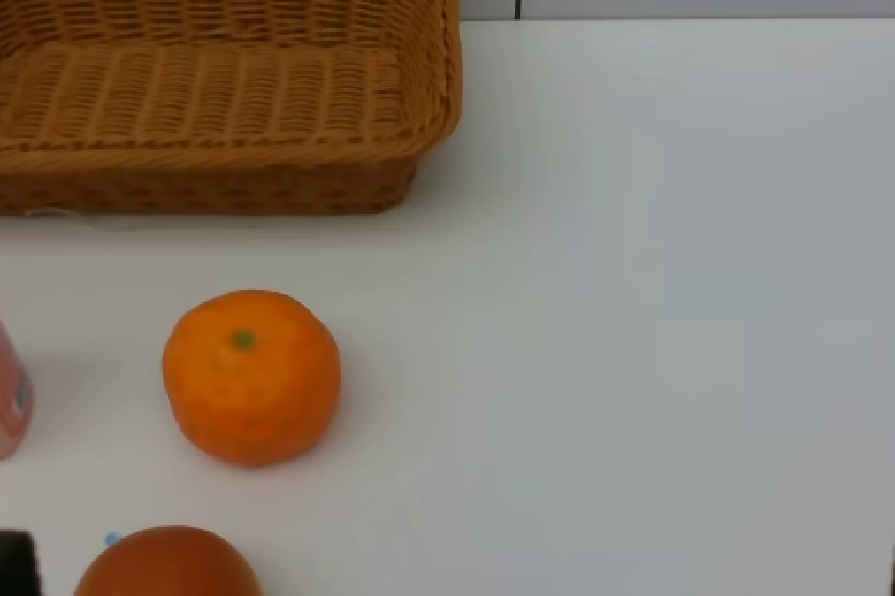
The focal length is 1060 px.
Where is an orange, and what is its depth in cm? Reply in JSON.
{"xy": [250, 363], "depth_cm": 41.5}
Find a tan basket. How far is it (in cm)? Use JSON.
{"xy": [246, 73], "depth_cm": 61.2}
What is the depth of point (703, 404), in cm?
46.1
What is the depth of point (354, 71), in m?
0.611
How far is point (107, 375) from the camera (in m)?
0.479
